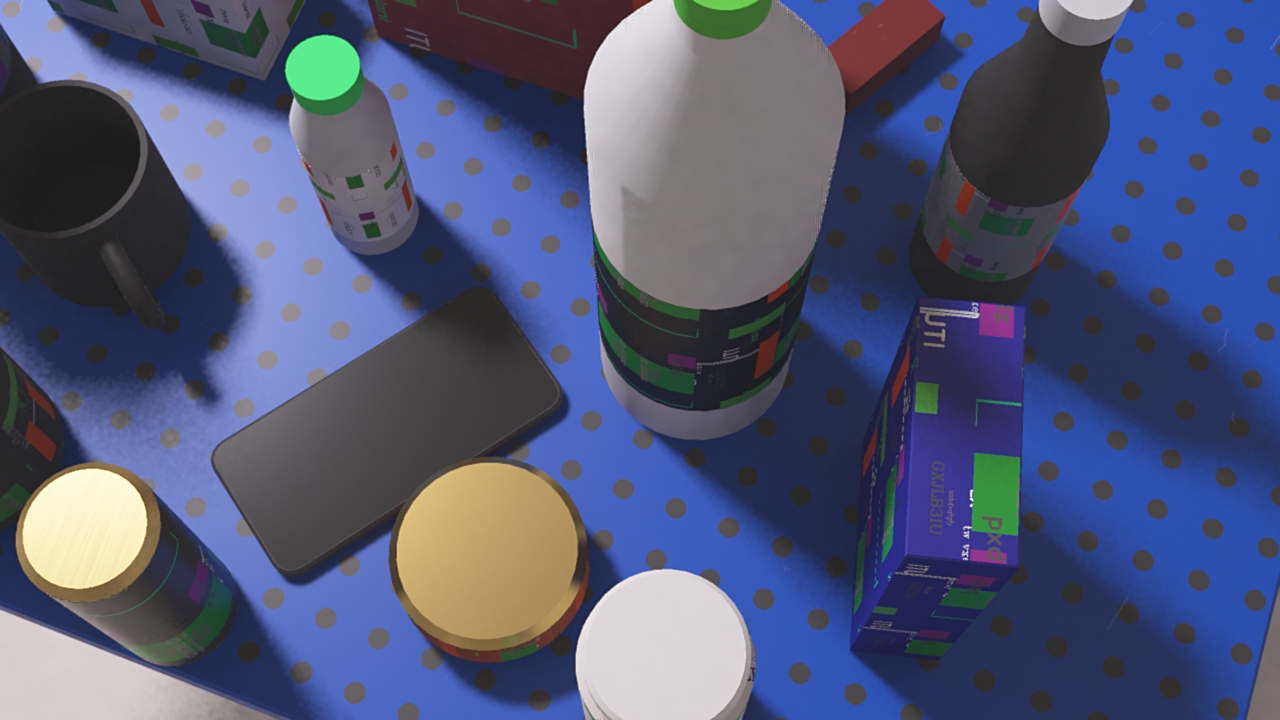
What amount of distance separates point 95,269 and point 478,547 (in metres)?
0.217

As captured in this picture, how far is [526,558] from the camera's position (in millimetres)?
710

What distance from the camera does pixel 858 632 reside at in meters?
0.701

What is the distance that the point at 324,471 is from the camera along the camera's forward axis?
0.752 m

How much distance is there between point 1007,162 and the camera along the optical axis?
0.655 m

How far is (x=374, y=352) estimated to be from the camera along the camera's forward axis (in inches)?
30.42

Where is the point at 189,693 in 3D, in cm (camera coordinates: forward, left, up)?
(138.1, 37.1, -27.5)

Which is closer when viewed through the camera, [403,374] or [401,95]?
[403,374]

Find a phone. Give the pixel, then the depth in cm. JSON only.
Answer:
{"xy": [384, 429], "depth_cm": 75.9}

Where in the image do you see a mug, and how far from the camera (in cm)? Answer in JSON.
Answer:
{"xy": [76, 182], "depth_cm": 80.9}

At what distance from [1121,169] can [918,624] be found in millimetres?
275

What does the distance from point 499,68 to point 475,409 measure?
179 mm

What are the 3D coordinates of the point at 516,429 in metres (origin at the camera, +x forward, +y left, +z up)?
(0.759, 0.056, -0.031)

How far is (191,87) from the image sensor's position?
2.730 ft

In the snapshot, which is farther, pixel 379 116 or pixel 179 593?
pixel 379 116

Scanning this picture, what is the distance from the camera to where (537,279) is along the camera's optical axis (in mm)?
795

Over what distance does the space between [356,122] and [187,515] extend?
0.197m

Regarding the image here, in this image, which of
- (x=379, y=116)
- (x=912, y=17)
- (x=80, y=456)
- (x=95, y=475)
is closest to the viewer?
(x=95, y=475)

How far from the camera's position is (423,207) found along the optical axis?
80.8 centimetres
